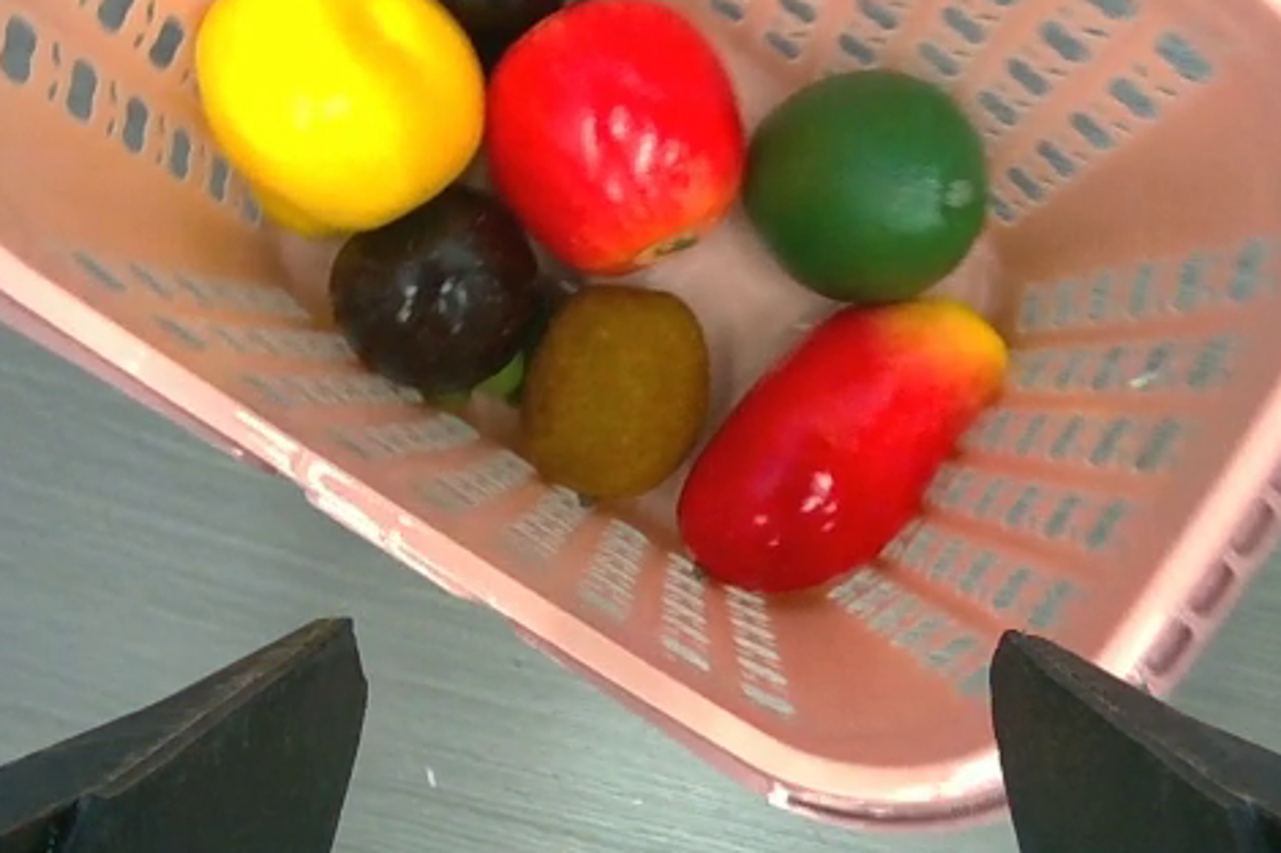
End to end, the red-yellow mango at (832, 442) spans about 11 centimeters.
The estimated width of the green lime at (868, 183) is 7 centimeters.
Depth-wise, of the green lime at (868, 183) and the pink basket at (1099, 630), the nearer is the pink basket.
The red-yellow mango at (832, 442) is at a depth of 32 centimeters.
